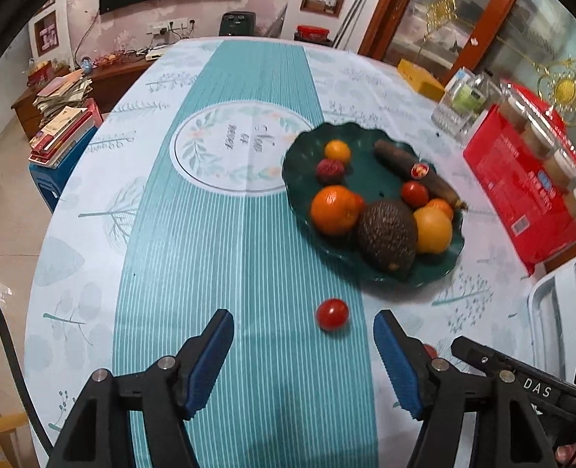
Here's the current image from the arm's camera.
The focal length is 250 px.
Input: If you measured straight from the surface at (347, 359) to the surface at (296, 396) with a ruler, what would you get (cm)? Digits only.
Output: 5.6
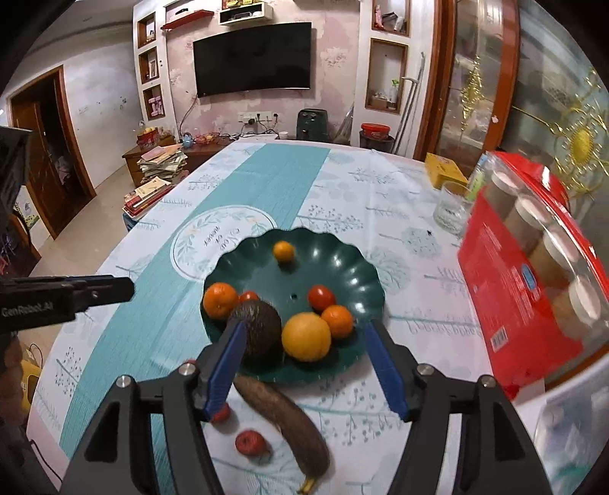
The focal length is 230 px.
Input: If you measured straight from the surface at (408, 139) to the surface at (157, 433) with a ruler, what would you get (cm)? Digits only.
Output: 191.6
